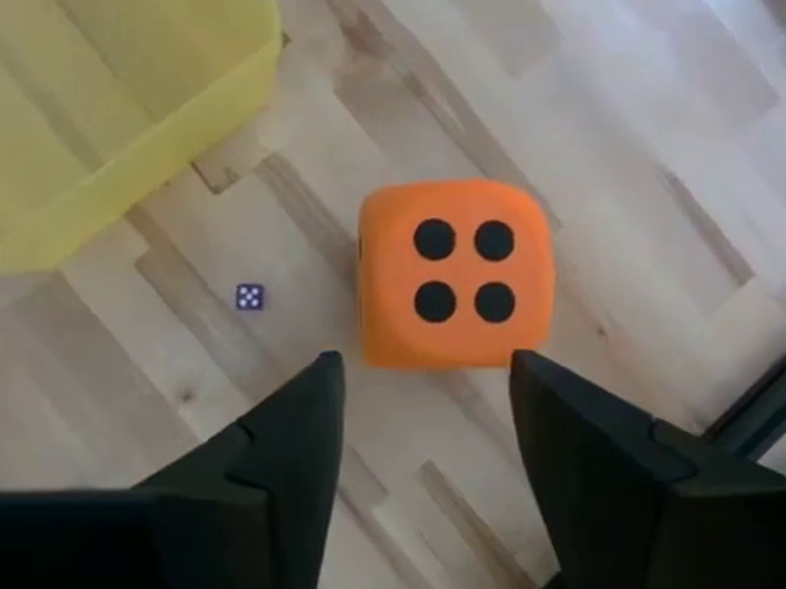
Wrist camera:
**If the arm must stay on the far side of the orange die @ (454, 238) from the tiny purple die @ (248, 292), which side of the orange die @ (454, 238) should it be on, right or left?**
right

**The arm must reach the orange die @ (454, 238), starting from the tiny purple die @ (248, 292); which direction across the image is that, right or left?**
right

